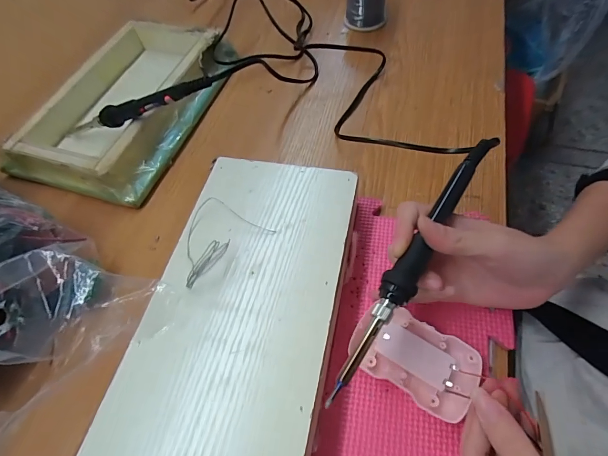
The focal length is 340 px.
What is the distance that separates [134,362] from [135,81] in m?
0.394

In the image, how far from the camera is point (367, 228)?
12.47 inches

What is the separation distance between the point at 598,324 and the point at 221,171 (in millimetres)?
345

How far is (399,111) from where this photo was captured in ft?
1.332

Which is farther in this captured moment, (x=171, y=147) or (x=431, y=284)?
(x=171, y=147)

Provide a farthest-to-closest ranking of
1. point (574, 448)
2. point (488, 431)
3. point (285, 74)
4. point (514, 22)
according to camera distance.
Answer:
point (514, 22), point (285, 74), point (574, 448), point (488, 431)

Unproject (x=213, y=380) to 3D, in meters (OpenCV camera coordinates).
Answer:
(-0.058, 0.099, 0.222)

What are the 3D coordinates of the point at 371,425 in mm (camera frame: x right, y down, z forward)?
(48, 138, 237)

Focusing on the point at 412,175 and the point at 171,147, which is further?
the point at 171,147

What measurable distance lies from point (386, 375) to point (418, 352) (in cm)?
2.9

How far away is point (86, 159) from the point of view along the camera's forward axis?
35.2 cm

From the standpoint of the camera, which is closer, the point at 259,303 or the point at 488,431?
the point at 488,431

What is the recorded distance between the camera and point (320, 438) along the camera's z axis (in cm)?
23.3

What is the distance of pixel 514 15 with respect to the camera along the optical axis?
4.210ft

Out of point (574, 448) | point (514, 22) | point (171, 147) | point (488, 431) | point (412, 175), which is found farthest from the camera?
point (514, 22)

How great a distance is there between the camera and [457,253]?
0.213 meters

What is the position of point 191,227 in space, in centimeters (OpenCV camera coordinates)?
(-9.2, 0.0, 28.4)

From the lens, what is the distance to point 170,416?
216mm

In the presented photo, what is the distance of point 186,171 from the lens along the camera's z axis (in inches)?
15.54

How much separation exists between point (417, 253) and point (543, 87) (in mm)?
1249

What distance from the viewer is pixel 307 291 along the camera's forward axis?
0.245m

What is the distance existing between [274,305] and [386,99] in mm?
307

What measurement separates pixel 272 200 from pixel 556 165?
138.3 centimetres
